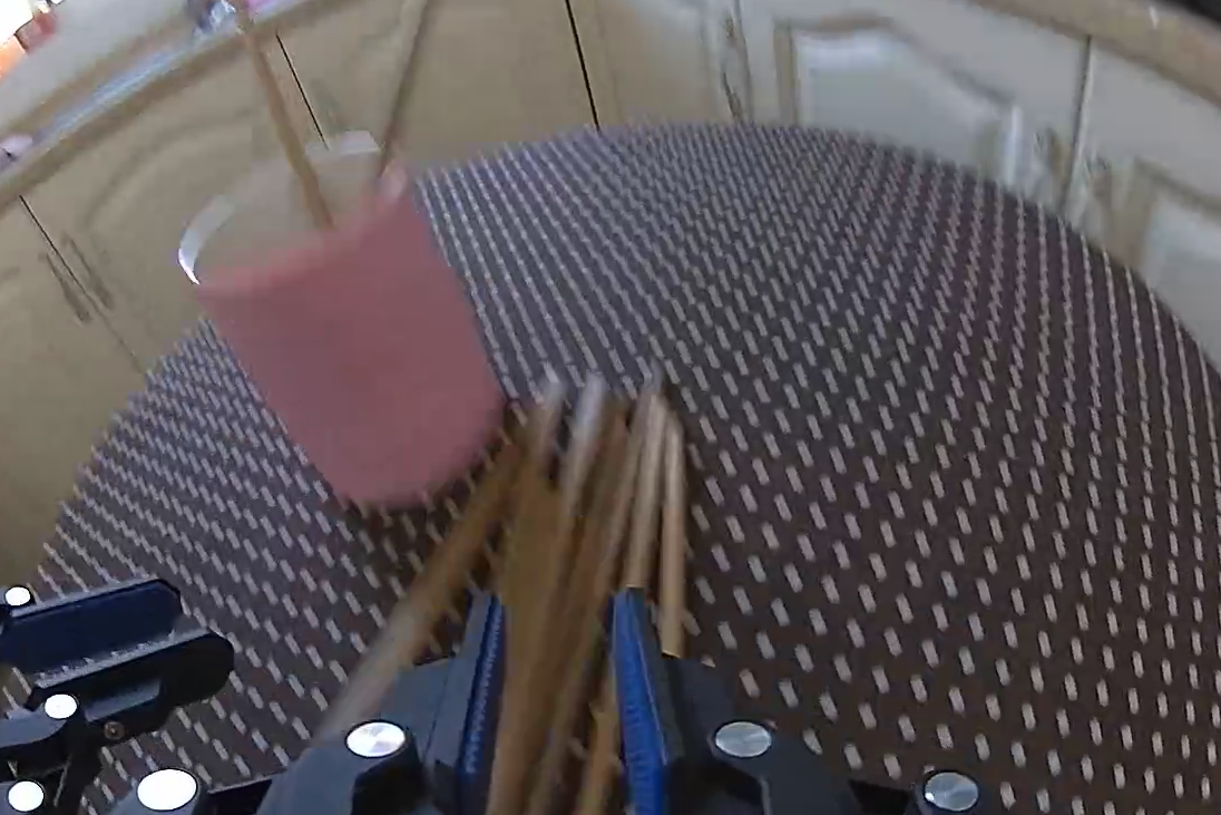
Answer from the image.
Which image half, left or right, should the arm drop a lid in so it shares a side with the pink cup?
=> left
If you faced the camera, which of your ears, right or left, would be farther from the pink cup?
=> left
